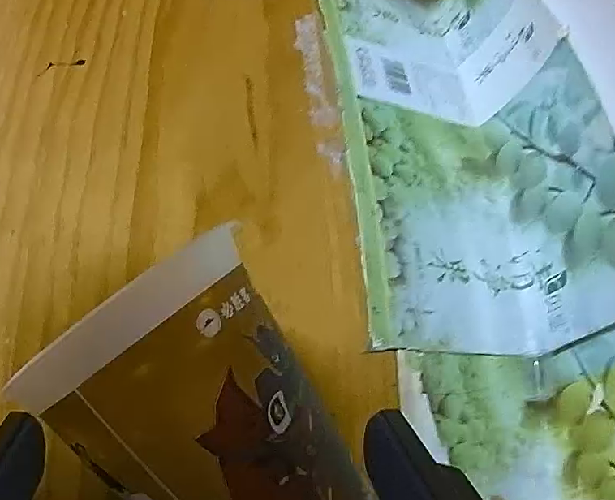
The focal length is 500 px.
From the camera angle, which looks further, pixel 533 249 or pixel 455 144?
pixel 455 144

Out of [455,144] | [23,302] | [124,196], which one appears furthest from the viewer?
[455,144]

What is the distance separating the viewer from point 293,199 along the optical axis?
242 millimetres

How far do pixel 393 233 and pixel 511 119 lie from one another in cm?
12.4

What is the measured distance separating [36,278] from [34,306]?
1.2cm

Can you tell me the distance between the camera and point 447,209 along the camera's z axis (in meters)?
0.28

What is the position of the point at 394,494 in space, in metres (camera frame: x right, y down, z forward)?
(0.021, 0.052, 0.100)

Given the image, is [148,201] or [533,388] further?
[533,388]

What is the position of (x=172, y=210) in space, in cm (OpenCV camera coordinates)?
(-5.9, -1.8, 21.5)

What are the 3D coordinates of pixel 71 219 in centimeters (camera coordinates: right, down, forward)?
(-9.9, -1.4, 19.5)

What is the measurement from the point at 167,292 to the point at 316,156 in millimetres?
164

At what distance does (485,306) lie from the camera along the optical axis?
0.851 ft

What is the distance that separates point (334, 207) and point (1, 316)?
0.16 meters

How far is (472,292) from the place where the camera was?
260 mm

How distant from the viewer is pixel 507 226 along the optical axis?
291 millimetres

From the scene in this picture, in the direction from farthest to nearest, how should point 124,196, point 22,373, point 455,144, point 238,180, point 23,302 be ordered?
point 455,144 > point 238,180 > point 124,196 > point 23,302 > point 22,373

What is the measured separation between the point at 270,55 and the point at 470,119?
0.14 meters

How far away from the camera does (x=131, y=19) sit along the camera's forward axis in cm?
26.1

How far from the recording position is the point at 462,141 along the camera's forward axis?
1.030 ft

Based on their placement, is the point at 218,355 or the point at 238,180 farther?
the point at 238,180

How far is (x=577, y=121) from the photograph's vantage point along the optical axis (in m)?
0.25

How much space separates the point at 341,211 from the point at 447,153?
0.319ft

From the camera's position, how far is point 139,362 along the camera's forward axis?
10.7 centimetres
